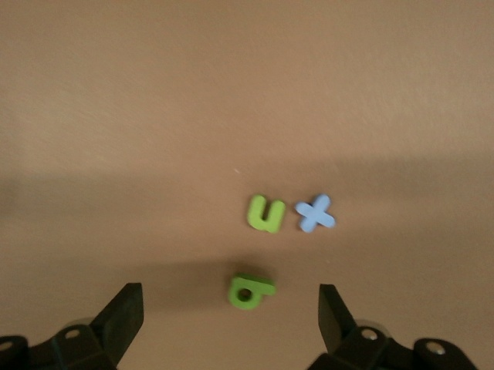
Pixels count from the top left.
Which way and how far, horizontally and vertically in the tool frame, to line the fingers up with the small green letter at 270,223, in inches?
Move 1.0 in to the right and 1.3 in up.

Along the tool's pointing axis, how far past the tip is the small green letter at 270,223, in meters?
Something like 0.051 m.

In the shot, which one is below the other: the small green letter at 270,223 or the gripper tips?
The gripper tips appear below the small green letter at 270,223 in the shot.

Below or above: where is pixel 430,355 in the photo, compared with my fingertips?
Pixel 430,355 appears below the fingertips in the photo.

